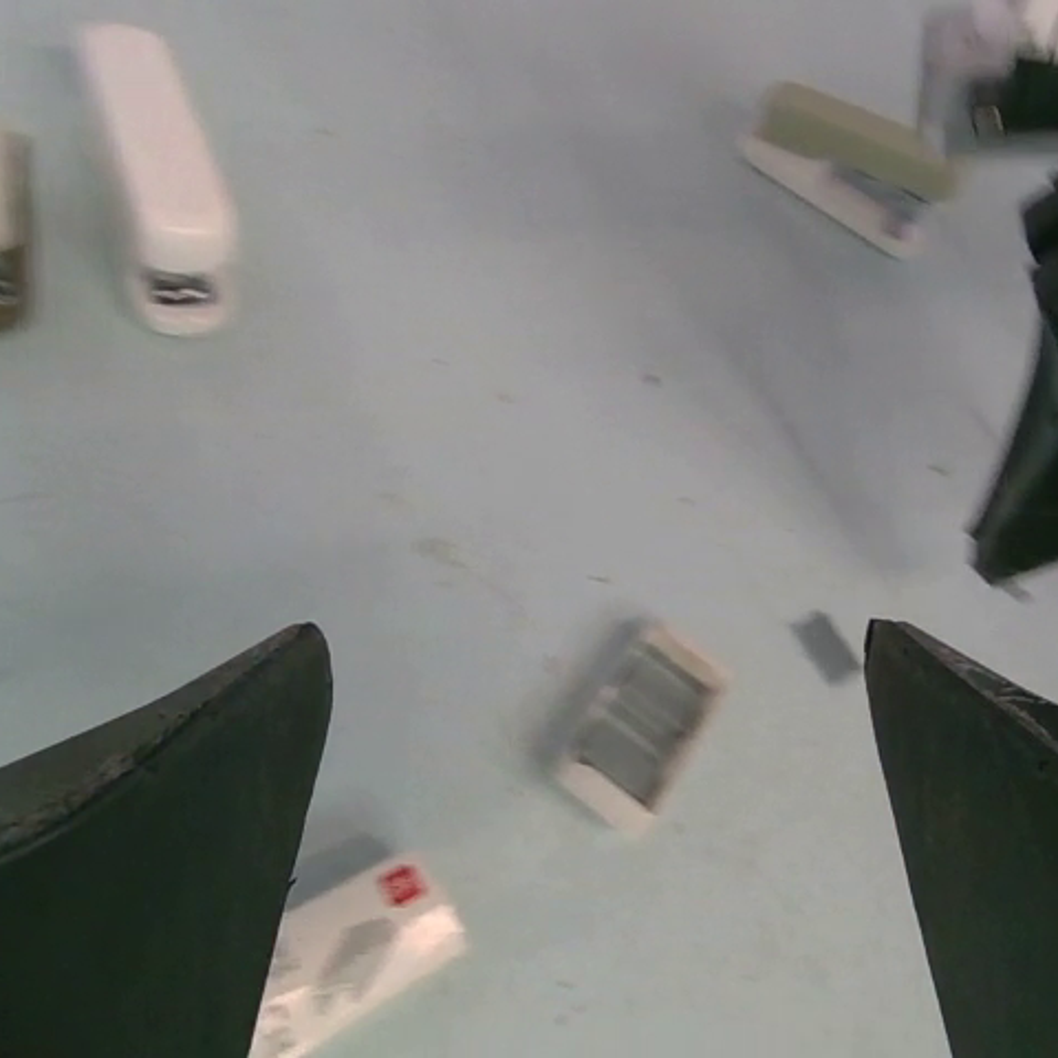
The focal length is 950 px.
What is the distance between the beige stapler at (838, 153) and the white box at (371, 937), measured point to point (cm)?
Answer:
40.5 centimeters
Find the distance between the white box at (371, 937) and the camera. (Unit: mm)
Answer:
It's 222 millimeters away.
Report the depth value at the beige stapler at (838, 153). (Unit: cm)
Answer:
It's roughly 46.1 centimeters from the lens.
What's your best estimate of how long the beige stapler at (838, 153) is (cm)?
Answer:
9.5 centimeters.
